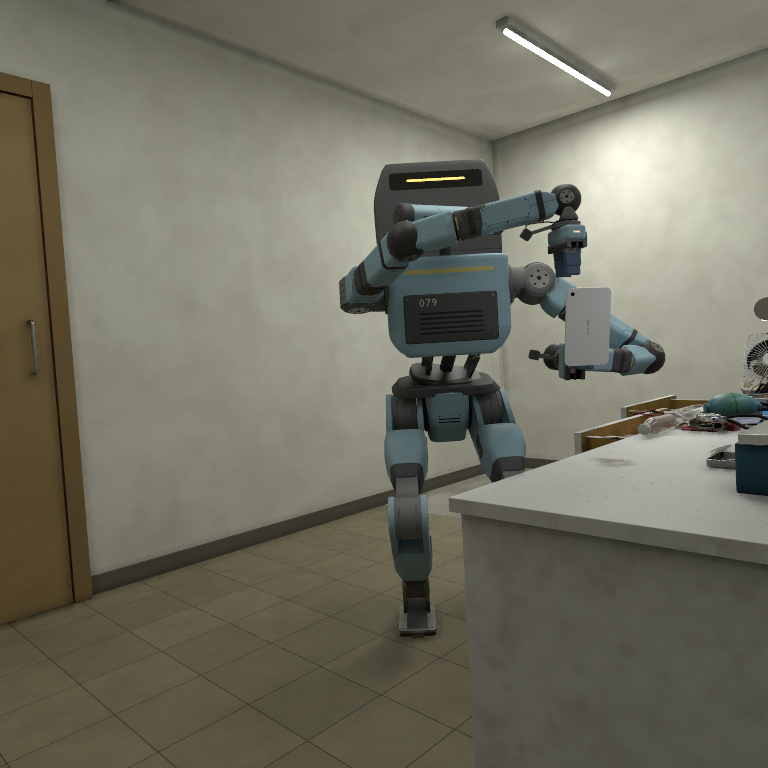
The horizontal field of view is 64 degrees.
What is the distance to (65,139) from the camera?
2.566m

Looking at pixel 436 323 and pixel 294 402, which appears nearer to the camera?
pixel 436 323

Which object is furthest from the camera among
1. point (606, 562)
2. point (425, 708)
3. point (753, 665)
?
point (425, 708)

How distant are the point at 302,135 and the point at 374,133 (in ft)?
1.970

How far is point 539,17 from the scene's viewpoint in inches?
120.01

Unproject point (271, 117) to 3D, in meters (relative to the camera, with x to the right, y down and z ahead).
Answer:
(-0.602, -1.427, 3.316)

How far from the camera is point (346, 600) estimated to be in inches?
94.35

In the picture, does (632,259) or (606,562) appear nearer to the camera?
(606,562)

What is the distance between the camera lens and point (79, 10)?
2612mm

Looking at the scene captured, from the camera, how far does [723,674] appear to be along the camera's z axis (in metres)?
0.570

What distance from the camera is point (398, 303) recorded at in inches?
75.26

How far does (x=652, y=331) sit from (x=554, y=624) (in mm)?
3787

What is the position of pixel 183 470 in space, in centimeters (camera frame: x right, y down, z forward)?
(-94.8, 40.9, 292.8)

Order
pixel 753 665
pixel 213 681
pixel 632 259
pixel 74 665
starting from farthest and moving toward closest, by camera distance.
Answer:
pixel 632 259 → pixel 74 665 → pixel 213 681 → pixel 753 665

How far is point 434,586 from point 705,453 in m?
1.725

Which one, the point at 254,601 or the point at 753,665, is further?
the point at 254,601

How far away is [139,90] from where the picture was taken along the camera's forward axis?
279.5cm

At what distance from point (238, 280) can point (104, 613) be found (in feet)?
5.386

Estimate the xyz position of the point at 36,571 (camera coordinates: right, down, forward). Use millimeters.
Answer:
(-1368, 738, 2437)

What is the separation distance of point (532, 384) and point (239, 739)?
3.619 metres

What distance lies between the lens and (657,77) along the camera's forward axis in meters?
3.830

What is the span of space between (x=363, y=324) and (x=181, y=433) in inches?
52.86

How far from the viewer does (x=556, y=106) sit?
13.774 feet
